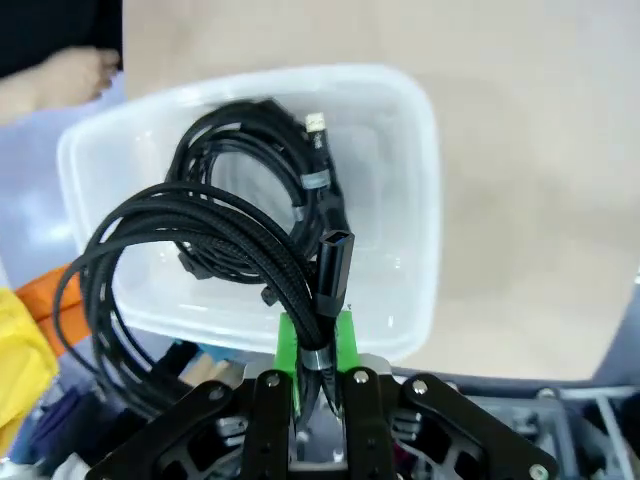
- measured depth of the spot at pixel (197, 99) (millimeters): 229
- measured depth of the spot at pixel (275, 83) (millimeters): 209
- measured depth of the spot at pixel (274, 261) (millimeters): 132
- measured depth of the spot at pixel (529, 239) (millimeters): 312
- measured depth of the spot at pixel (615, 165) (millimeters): 258
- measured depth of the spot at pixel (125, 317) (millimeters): 339
